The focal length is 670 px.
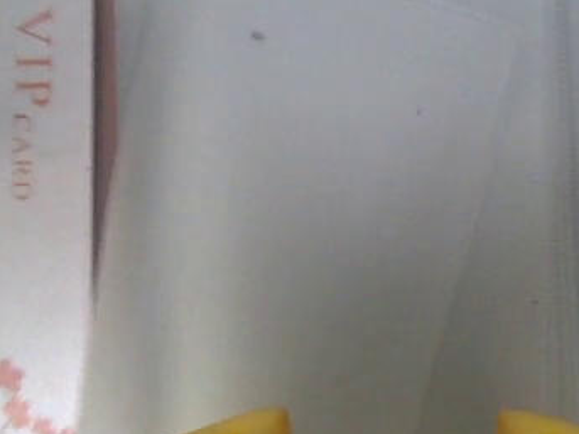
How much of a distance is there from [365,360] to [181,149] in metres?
0.046

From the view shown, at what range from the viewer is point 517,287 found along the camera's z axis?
0.342ft

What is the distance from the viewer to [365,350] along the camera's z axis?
108 millimetres

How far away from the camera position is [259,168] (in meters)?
0.110

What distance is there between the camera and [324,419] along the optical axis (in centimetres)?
10.9

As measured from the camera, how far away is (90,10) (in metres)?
0.113

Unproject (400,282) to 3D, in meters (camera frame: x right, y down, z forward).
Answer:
(0.018, 0.011, 0.106)

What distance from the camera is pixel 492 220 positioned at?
10.4 centimetres

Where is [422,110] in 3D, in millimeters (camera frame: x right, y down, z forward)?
(22, -17, 106)

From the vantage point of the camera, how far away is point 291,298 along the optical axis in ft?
0.359

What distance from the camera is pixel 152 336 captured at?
0.113 meters

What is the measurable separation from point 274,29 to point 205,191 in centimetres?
3.0

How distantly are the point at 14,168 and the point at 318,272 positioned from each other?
5.2 centimetres

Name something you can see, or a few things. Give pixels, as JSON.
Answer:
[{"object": "clear sleeves", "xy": [357, 203]}]
